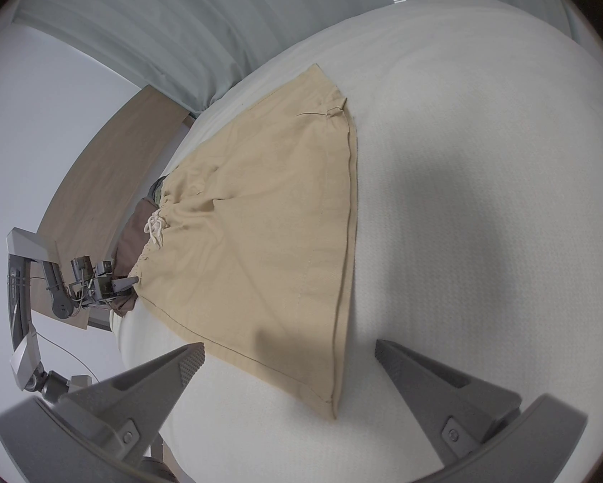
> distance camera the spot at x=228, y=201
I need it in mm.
174 millimeters
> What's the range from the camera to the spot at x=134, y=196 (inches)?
30.4 inches
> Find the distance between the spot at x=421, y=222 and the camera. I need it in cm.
9.2 centimeters
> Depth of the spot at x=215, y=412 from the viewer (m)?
0.108 meters
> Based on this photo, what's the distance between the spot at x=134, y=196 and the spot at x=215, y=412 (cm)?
114.0 centimeters
